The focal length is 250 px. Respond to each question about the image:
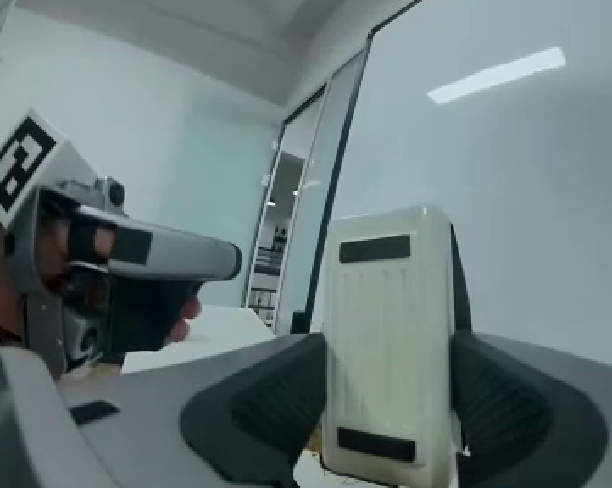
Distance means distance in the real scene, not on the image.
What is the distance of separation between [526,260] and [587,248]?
0.04 m

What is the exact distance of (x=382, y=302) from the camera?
0.313ft

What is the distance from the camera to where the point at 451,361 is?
80 mm

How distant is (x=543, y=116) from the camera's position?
0.13 metres

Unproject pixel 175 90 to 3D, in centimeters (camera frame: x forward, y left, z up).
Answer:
(187.6, 112.5, 117.5)

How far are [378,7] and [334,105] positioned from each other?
2.157 ft

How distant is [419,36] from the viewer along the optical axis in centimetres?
27.8

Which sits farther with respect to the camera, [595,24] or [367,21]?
[367,21]

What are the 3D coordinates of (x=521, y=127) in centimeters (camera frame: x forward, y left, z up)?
(14.6, -17.1, 9.5)

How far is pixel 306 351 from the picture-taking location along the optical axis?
90 millimetres

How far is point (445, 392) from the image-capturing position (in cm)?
7.6

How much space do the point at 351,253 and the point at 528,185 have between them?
0.512ft

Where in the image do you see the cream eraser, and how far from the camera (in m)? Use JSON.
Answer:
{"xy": [387, 346], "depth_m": 0.090}

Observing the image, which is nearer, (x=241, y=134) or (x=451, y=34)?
(x=451, y=34)

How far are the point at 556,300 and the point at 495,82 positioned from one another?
8.16 inches

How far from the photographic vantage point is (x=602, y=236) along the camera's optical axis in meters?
0.09

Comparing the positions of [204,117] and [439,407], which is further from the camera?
[204,117]

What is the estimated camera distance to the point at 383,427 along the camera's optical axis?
83 millimetres
